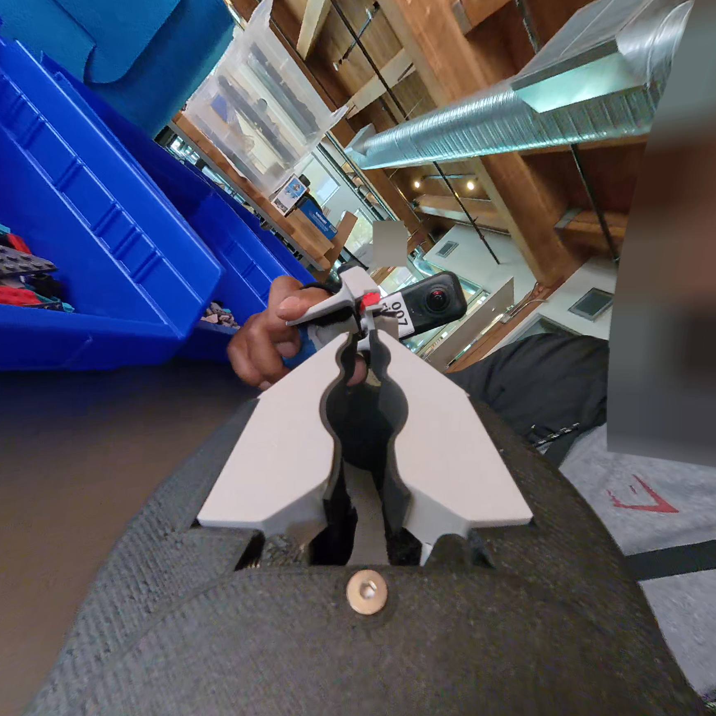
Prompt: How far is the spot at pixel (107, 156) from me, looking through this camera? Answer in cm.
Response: 24.4cm.

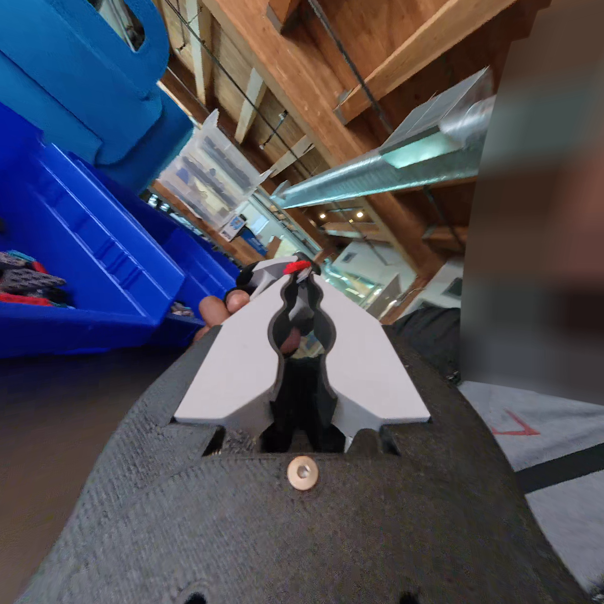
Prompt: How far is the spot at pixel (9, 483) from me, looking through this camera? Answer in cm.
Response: 12.4cm.

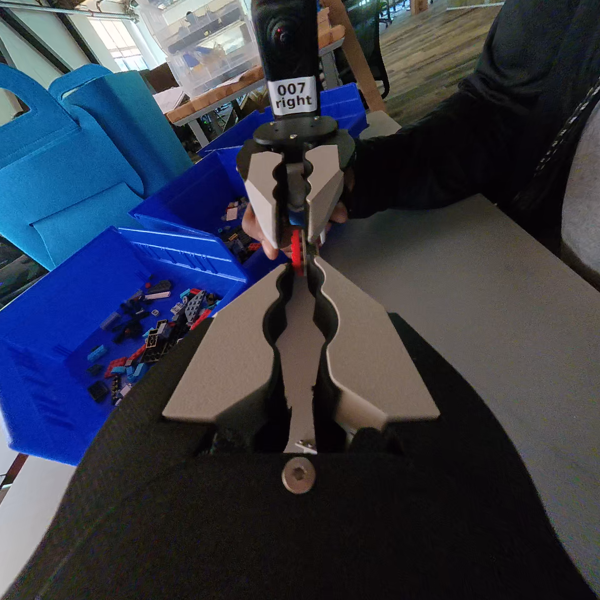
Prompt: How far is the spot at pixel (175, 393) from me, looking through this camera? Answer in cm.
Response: 7.0cm.

